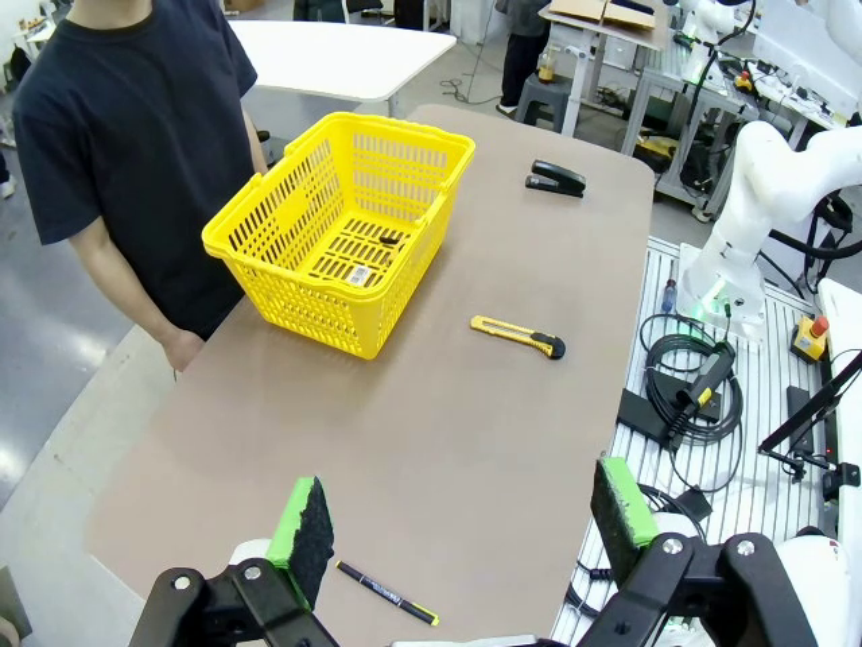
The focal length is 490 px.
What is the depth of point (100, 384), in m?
1.640
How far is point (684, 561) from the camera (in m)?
0.083
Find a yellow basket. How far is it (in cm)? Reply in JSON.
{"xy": [330, 239], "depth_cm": 81.6}
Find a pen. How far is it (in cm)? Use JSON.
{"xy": [414, 609], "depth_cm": 47.6}
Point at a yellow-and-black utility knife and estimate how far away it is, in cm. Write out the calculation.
Pixel: (548, 344)
Edges: (473, 317), (565, 352)
Span in the image = √((565 − 473)² + (352 − 317)²) = 98 px
Real span ≈ 14.6 cm
Distance from the camera = focal length × real span / span in the image = 490 × 14.6 / 98 = 73.0 cm
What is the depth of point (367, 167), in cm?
78.8
